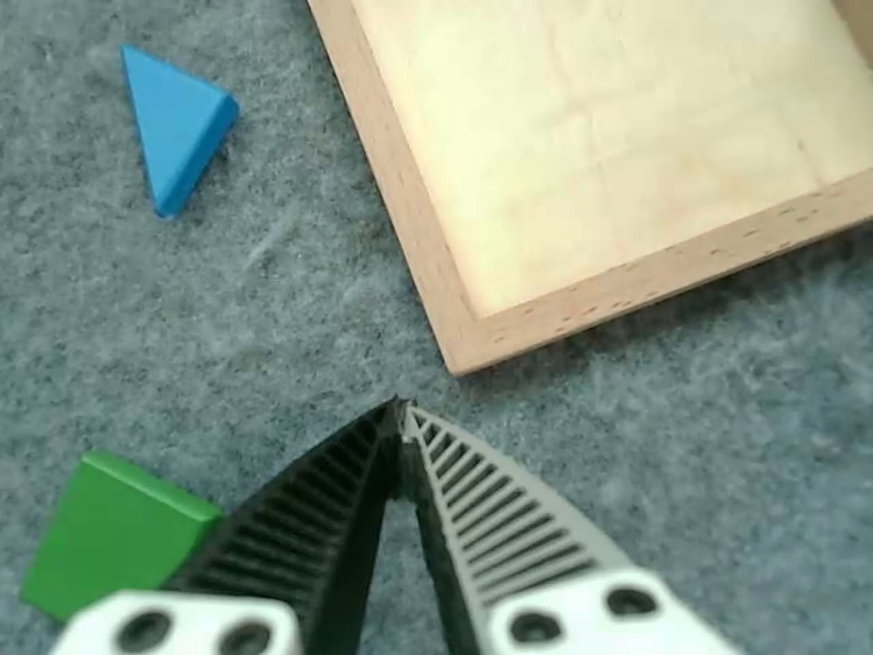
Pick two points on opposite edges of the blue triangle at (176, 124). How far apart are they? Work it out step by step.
Physical size ≈ 2.4 cm
Opposite edges: (138, 133), (238, 111)
Size in pixels = √((238 − 138)² + (133 − 111)²) = 102 px
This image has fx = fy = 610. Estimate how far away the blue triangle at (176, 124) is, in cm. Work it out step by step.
Distance = focal length × physical size / size in pixels = 610 × 2.4 / 102 = 14.4 cm
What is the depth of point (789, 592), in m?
0.12
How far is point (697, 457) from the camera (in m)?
0.13
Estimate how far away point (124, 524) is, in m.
0.13
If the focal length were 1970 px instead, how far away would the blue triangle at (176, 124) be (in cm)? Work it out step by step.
Distance = focal length × physical size / size in pixels = 1970 × 2.4 / 102 = 46.4 cm
